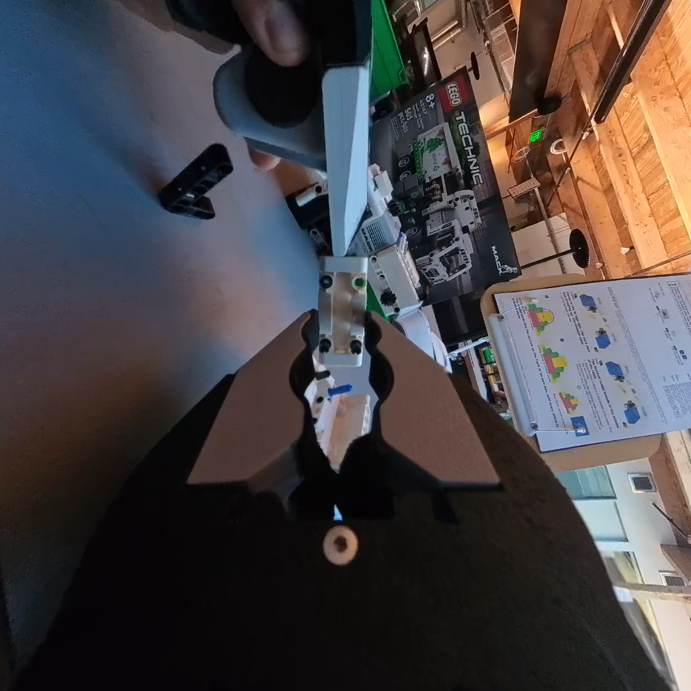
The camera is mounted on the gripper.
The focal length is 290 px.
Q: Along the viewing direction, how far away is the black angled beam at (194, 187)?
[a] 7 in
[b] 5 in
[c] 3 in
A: [b]
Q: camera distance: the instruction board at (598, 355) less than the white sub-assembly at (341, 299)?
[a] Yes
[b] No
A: [b]
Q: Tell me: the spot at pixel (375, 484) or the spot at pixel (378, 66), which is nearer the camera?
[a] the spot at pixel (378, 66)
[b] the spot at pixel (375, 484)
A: [b]
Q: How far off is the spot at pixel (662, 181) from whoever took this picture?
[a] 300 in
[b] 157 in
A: [b]
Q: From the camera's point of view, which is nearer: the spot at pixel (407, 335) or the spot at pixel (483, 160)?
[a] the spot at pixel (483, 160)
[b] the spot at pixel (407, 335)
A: [b]
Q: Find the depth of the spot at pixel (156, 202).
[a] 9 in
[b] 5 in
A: [b]
